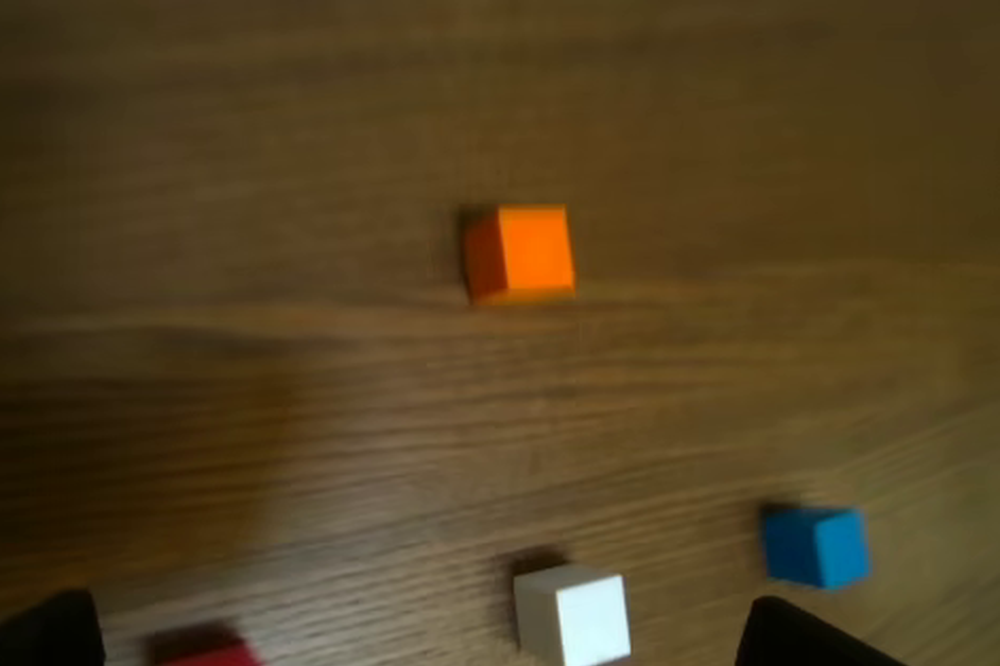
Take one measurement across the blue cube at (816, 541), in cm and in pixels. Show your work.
Physical span ≈ 2.9 cm
Opposite edges: (816, 510), (816, 586)
Span in the image = 586 - 510 = 76 px
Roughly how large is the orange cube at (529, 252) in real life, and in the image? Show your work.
Physical span ≈ 3.4 cm
Opposite edges: (465, 258), (569, 249)
Span in the image = sqrt((569 - 465)^2 + (258 - 249)^2) = 104 px
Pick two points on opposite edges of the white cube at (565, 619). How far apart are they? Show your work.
Physical span ≈ 3.5 cm
Opposite edges: (518, 626), (625, 611)
Span in the image = sqrt((625 - 518)^2 + (626 - 611)^2) = 108 px
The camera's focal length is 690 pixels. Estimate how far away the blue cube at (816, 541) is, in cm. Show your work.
Distance from the camera = focal length * physical span / span in the image = 690 * 2.9 / 76 = 26.3 cm
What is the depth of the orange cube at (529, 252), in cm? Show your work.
Distance from the camera = focal length * physical span / span in the image = 690 * 3.4 / 104 = 22.6 cm
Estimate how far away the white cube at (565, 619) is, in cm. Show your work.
Distance from the camera = focal length * physical span / span in the image = 690 * 3.5 / 108 = 22.4 cm
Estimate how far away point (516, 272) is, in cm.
22.0
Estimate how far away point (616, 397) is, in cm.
25.9
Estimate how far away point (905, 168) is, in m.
0.35
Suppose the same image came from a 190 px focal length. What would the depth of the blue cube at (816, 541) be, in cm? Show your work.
Distance from the camera = focal length * physical span / span in the image = 190 * 2.9 / 76 = 7.2 cm
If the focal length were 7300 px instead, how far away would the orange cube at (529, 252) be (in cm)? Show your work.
Distance from the camera = focal length * physical span / span in the image = 7300 * 3.4 / 104 = 238.7 cm
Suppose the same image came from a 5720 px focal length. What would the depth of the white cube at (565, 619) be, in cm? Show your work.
Distance from the camera = focal length * physical span / span in the image = 5720 * 3.5 / 108 = 185.4 cm
